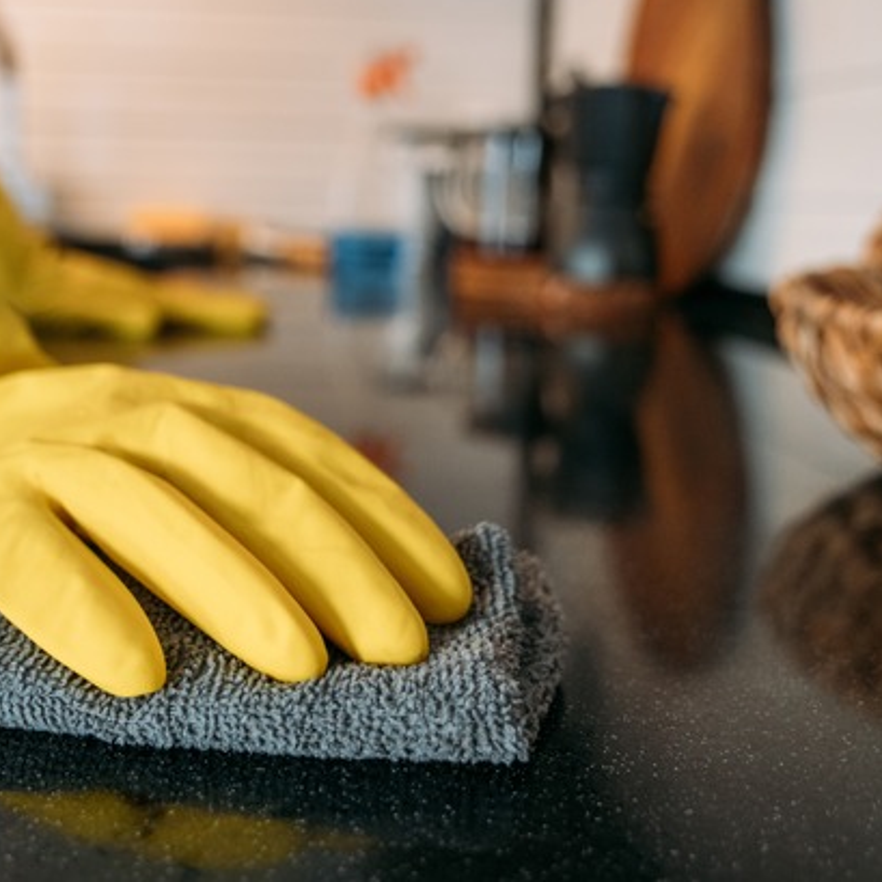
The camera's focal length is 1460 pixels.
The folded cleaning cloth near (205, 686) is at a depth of 31 centimetres.
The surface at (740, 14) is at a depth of 101 centimetres.
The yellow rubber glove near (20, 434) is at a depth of 40 centimetres.
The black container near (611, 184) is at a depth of 102 centimetres.
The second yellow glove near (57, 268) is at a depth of 97 centimetres.
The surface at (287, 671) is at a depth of 31 centimetres.
